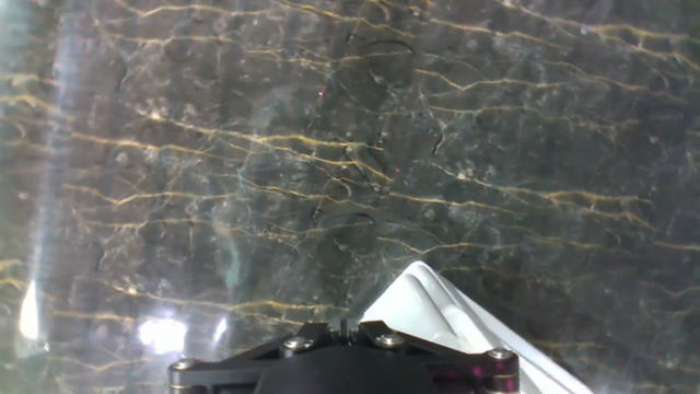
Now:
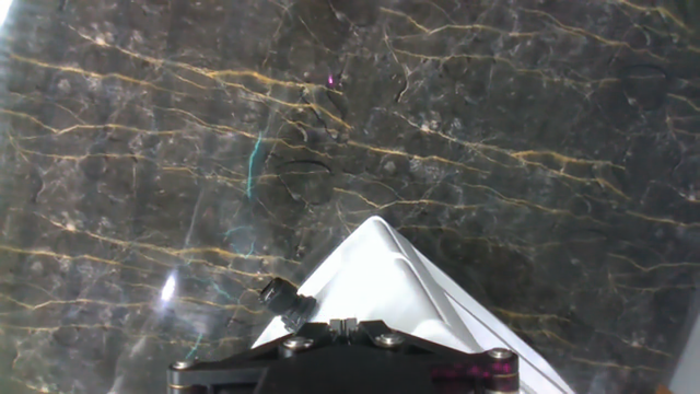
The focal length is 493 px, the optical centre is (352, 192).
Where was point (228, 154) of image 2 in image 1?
[277, 212]
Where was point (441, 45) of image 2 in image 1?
[473, 100]
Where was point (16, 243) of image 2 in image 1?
[82, 309]
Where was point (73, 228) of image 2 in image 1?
[135, 291]
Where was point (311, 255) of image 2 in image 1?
[357, 301]
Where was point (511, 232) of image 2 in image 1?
[547, 268]
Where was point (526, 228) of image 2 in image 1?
[561, 263]
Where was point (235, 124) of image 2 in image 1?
[284, 184]
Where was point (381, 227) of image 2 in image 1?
[423, 270]
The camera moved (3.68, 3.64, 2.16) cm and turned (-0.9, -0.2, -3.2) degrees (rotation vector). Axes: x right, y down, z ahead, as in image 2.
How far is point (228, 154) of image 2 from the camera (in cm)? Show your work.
Same point in image 1: (277, 212)
Lens distortion: small
Without the rotation = (277, 212) rotated by (0.9, 0.2, 3.2) degrees = (278, 200)
Shift in x = 278 - 228 = 50 px
Pixels from centre = 278 - 352 = -74 px
Depth = (focal length * move right - pixels from centre * move ahead) / shift = (493 * 3.68 - (-74) * 2.16) / 50 = (1814.24 - (-159.84)) / 50 = 1974.08 / 50 = 39.5 cm
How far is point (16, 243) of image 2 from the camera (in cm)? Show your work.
Same point in image 1: (82, 309)
Lens distortion: small
Without the rotation = (82, 309) rotated by (0.9, 0.2, 3.2) degrees = (79, 286)
Shift in x = 79 - 16 = 63 px
Pixels from centre = 79 - 352 = -273 px
Depth = (focal length * move right - pixels from centre * move ahead) / shift = (493 * 3.68 - (-273) * 2.16) / 63 = (1814.24 - (-589.68)) / 63 = 2403.92 / 63 = 38.2 cm
